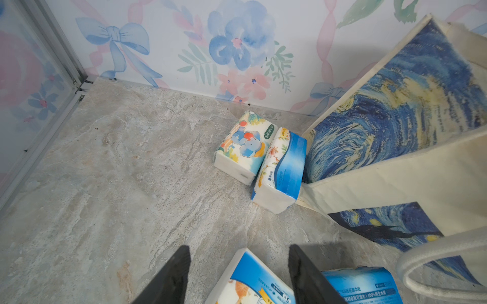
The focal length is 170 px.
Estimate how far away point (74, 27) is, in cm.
36.6
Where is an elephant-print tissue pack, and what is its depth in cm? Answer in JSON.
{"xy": [241, 152], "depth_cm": 33.7}
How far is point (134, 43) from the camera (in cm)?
38.9
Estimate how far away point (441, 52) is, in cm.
17.3
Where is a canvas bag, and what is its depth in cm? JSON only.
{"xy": [410, 197], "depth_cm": 20.0}
